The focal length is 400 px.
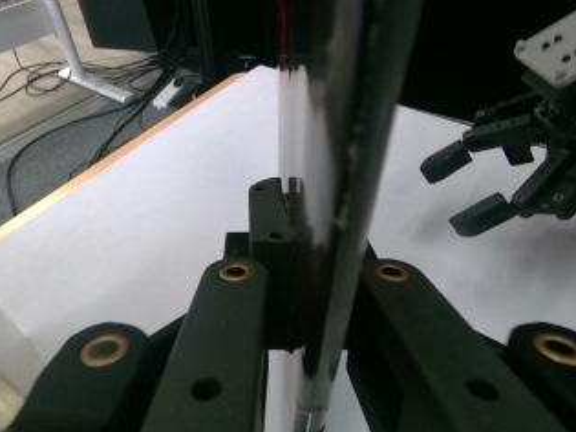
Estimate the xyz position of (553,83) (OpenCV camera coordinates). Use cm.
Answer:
(16.2, -8.1, 25.1)

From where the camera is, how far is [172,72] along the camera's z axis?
1953 millimetres

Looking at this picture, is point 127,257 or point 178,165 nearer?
point 127,257

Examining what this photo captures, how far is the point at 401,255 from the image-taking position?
355mm

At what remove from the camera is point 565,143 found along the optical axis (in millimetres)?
278

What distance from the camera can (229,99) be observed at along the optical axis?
21.22 inches

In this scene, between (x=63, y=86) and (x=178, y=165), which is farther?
(x=63, y=86)

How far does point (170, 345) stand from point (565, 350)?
64mm

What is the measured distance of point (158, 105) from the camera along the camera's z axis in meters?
1.797

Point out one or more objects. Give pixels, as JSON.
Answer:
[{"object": "thin pages", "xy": [335, 182]}]

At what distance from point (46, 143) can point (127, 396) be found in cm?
187.3

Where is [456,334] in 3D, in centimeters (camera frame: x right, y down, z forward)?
(2.6, 1.8, 6.2)

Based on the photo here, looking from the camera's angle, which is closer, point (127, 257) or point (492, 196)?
point (492, 196)

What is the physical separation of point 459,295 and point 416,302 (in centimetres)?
28.6

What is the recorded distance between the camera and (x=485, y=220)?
29.6cm

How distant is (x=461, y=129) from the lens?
487mm

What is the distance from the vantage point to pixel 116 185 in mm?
416

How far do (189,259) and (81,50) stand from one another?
2373mm
